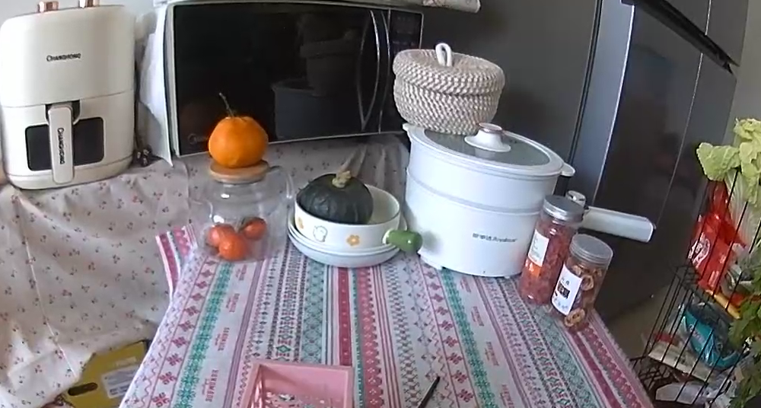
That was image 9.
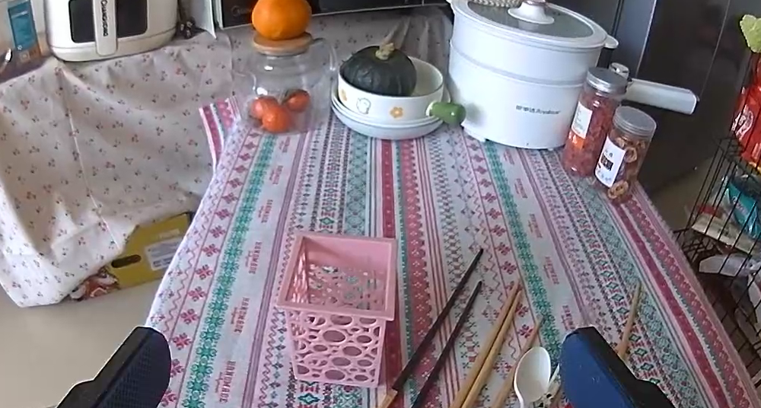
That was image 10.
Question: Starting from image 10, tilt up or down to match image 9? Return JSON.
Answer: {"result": "up"}

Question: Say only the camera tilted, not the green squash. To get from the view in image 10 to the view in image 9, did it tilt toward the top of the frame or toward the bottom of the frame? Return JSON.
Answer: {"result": "toward the top of the frame"}

